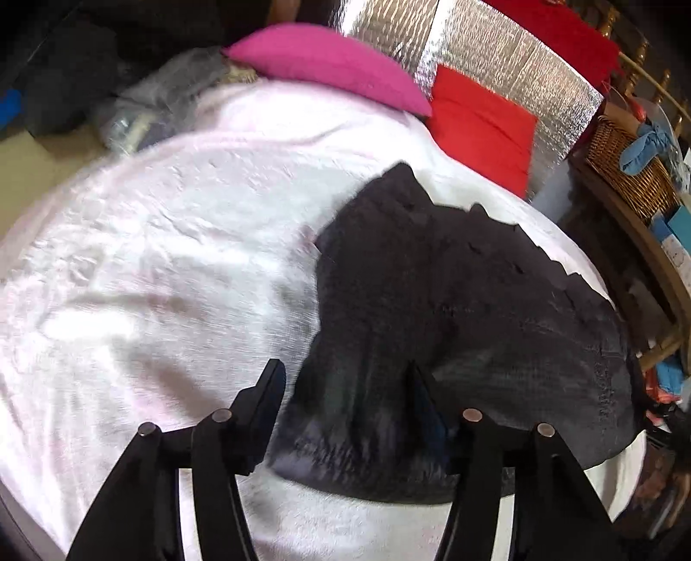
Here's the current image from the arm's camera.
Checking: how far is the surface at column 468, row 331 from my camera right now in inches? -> Around 5.7 inches
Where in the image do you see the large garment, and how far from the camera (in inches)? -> column 454, row 310, 6.1 inches
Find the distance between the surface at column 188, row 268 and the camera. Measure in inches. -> Around 7.2 inches
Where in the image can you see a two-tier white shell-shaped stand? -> No two-tier white shell-shaped stand in view
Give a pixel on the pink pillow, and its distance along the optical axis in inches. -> column 328, row 68, 13.5 inches
